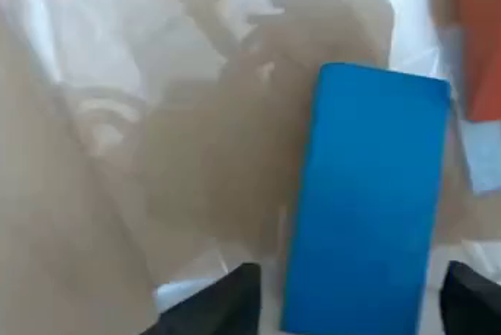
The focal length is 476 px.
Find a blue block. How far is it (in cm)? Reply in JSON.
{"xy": [366, 207], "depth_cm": 9.8}
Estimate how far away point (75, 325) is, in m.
0.132
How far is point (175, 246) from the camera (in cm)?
12.4
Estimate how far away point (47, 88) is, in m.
0.112
